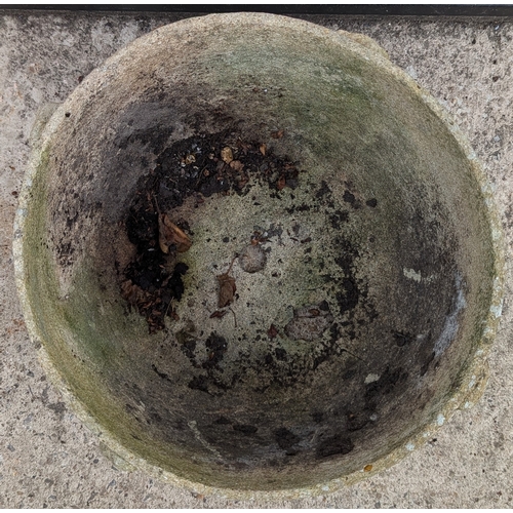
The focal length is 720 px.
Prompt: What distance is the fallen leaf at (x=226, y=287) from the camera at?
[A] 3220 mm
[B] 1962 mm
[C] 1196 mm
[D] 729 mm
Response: [D]

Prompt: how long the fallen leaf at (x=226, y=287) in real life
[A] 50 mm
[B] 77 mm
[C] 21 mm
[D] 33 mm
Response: [A]

